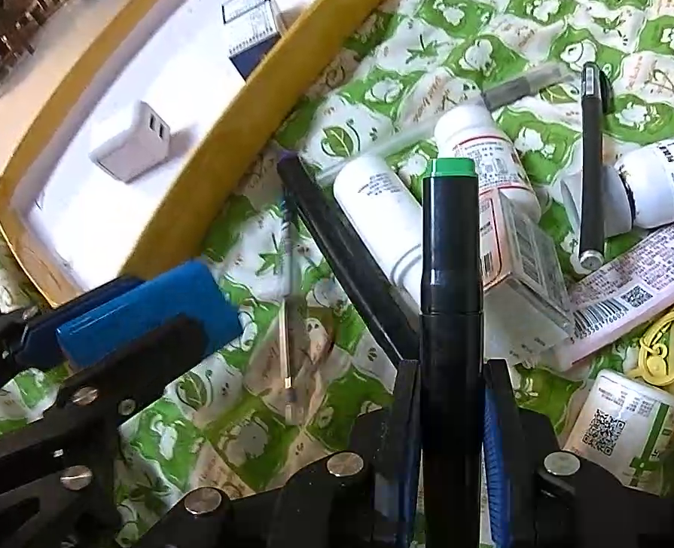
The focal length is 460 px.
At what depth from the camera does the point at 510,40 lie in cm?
21.8

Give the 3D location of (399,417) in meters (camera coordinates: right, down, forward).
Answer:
(0.012, 0.030, 0.092)

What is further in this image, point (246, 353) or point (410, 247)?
point (246, 353)

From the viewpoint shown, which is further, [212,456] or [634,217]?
[212,456]

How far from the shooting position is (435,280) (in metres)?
0.102

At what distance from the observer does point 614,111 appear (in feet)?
0.592

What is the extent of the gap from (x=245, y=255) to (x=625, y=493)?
0.203 m

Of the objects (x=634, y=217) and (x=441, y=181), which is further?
(x=634, y=217)

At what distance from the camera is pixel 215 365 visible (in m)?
0.214

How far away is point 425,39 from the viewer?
248 millimetres

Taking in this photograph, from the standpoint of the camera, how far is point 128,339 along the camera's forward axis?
142mm

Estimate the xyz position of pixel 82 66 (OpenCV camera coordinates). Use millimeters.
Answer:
(-231, -169, 328)

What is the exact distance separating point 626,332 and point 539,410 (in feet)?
0.152

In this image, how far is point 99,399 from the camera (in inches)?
4.33

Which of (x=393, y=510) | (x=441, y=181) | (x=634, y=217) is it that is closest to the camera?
(x=393, y=510)

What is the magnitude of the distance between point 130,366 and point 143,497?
12.6cm

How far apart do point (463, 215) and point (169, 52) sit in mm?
338

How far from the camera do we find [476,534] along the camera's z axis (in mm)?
101

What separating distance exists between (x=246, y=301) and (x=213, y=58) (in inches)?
7.69

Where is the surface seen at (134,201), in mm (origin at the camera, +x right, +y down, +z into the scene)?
(-135, -45, 280)

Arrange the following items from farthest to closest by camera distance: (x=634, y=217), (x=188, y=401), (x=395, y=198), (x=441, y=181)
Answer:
1. (x=188, y=401)
2. (x=395, y=198)
3. (x=634, y=217)
4. (x=441, y=181)

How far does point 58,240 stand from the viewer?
0.303 metres

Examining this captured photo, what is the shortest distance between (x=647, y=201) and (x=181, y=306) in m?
0.176
